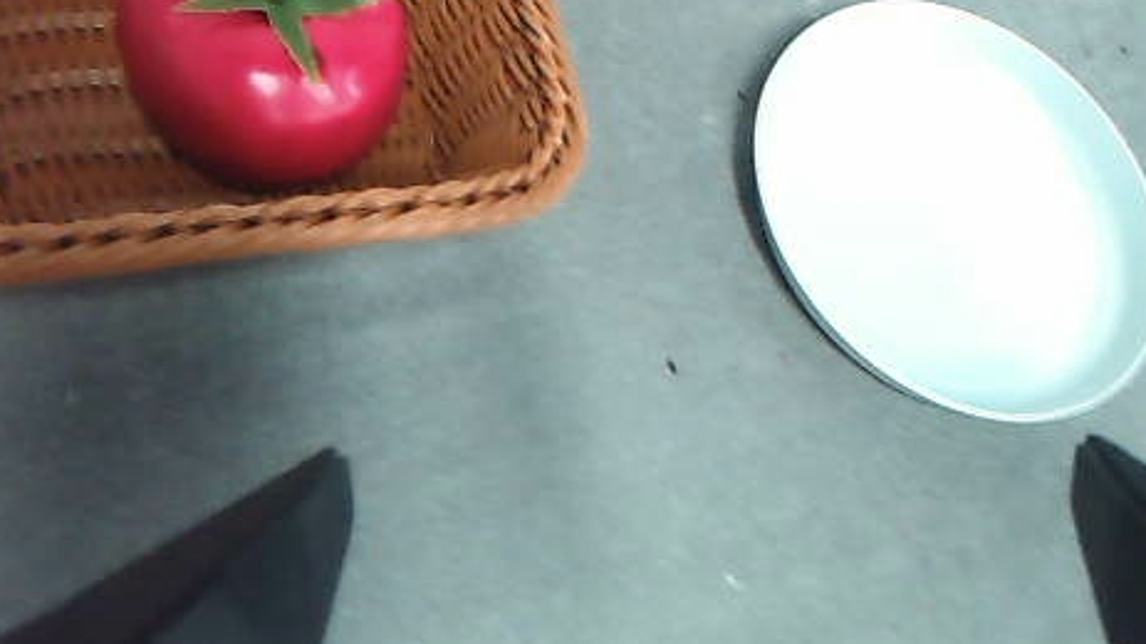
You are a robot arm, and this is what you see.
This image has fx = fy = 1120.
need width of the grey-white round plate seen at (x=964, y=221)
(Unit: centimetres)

I'd estimate 19.0 cm.

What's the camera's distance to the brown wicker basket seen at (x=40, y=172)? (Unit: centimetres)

That's 33.6 cm.

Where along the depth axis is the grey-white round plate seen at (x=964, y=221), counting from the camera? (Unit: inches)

I'd say 18.3 in.

